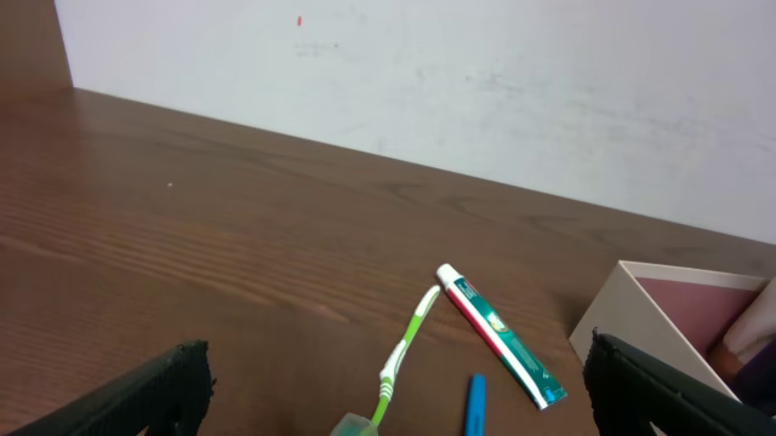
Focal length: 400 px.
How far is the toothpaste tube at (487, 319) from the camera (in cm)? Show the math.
Physical size: about 14.4 cm
Endpoints: (443, 265), (555, 403)
Size in the image = sqrt((555 - 443)^2 + (403 - 265)^2) = 178 px
Distance = focal length * physical size / size in the image = 400 * 14.4 / 178 = 32.4 cm
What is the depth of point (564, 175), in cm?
60.6
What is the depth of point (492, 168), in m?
0.615
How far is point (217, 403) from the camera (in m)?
0.244
